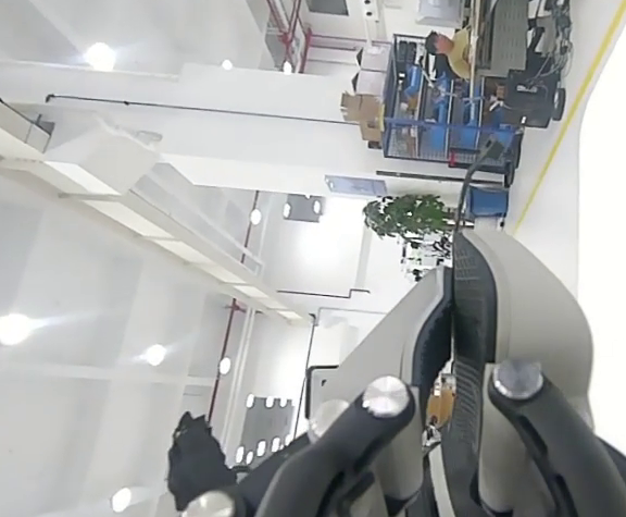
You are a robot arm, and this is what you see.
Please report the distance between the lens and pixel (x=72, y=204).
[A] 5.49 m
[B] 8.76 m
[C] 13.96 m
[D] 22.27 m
A
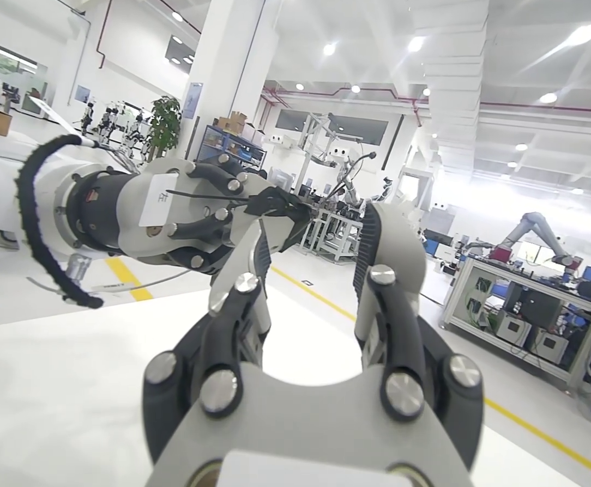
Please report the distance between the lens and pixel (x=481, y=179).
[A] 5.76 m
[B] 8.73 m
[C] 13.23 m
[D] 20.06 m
A
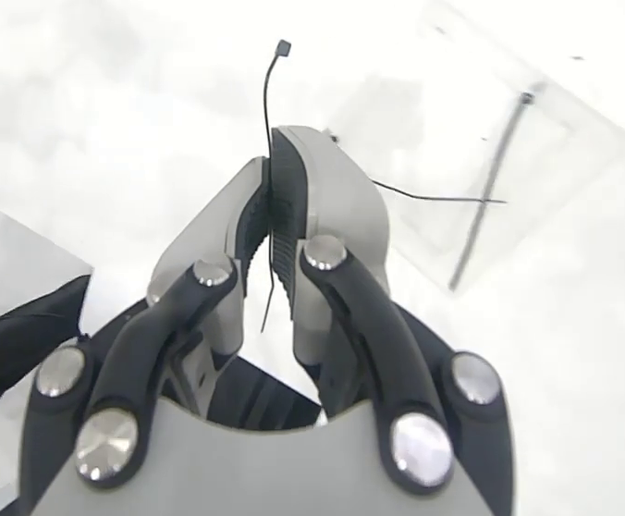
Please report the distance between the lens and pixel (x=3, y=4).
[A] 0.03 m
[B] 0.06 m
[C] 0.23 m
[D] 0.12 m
C
